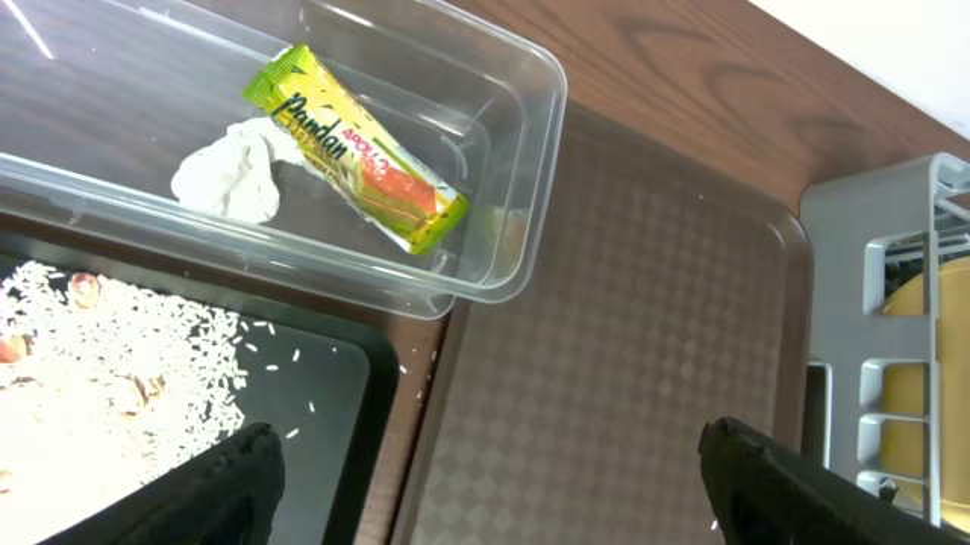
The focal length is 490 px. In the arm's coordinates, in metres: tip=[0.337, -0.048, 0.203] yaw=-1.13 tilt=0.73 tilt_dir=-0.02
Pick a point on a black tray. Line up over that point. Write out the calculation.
Black tray: pixel (344, 377)
Going straight down, the gripper lands at: (350, 390)
Offset right in the picture ≈ -0.003 m
Offset up in the picture ≈ 0.007 m
Picture right, in the arm's axes = (cos(yaw), sin(yaw)) = (cos(-1.13), sin(-1.13)) = (0.427, -0.904)
Picture up, in the arm's axes = (-sin(yaw), cos(yaw)) = (0.904, 0.427)
Move = offset right × picture right + offset up × picture up = -0.003 × (0.427, -0.904) + 0.007 × (0.904, 0.427) = (0.005, 0.006) m
Target = tip + move = (0.337, -0.048) + (0.005, 0.006) = (0.342, -0.042) m
Length of the move = √(0.005² + 0.006²) = 0.008 m
Lined up already (within 0.02 m)? 0.008 < 0.02, so yes
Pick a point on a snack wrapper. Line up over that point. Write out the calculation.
Snack wrapper: pixel (388, 186)
Going straight down, the gripper lands at: (350, 390)
Offset right in the picture ≈ 0.013 m
Offset up in the picture ≈ 0.121 m
Picture right, in the arm's axes = (cos(yaw), sin(yaw)) = (cos(-1.13), sin(-1.13)) = (0.427, -0.904)
Picture up, in the arm's axes = (-sin(yaw), cos(yaw)) = (0.904, 0.427)
Move = offset right × picture right + offset up × picture up = 0.013 × (0.427, -0.904) + 0.121 × (0.904, 0.427) = (0.115, 0.040) m
Target = tip + move = (0.337, -0.048) + (0.115, 0.040) = (0.452, -0.008) m
Length of the move = √(0.115² + 0.040²) = 0.122 m
Lined up already (within 0.02 m)? 0.122 ≥ 0.02, so no
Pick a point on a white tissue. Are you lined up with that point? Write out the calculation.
White tissue: pixel (223, 186)
Going straight down, the gripper lands at: (350, 390)
Offset right in the picture ≈ -0.073 m
Offset up in the picture ≈ 0.102 m
Picture right, in the arm's axes = (cos(yaw), sin(yaw)) = (cos(-1.13), sin(-1.13)) = (0.427, -0.904)
Picture up, in the arm's axes = (-sin(yaw), cos(yaw)) = (0.904, 0.427)
Move = offset right × picture right + offset up × picture up = -0.073 × (0.427, -0.904) + 0.102 × (0.904, 0.427) = (0.061, 0.110) m
Target = tip + move = (0.337, -0.048) + (0.061, 0.110) = (0.398, 0.062) m
Length of the move = √(0.061² + 0.110²) = 0.126 m
Lined up (within 0.02 m)? 0.126 ≥ 0.02, so no
